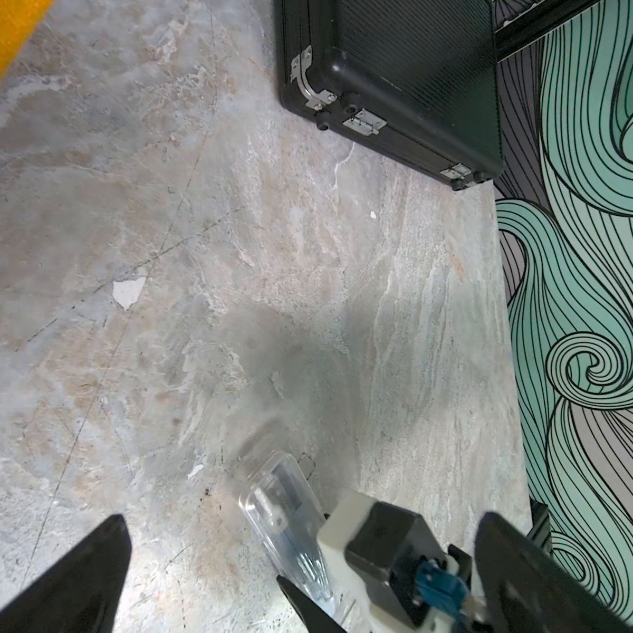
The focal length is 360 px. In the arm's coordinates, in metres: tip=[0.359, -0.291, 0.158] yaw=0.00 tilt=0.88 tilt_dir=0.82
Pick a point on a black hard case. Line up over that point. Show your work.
Black hard case: pixel (402, 58)
Spot straight below the gripper: (141, 443)
Gap right in the picture ≈ 0.175 m
Gap up in the picture ≈ 0.285 m
Picture right, in the arm's axes = (cos(yaw), sin(yaw)) = (cos(0.00), sin(0.00)) = (1.000, 0.000)
Picture up, in the arm's axes = (-sin(yaw), cos(yaw)) = (0.000, 1.000)
Move = gap right × picture right + gap up × picture up = 0.175 × (1.000, 0.000) + 0.285 × (0.000, 1.000) = (0.175, 0.285) m
New position = tip + move = (0.359, -0.291) + (0.175, 0.285) = (0.534, -0.006) m
Distance to move = √(0.175² + 0.285²) = 0.334 m
Lined up before the move (within 0.02 m)? 0.334 ≥ 0.02, so no
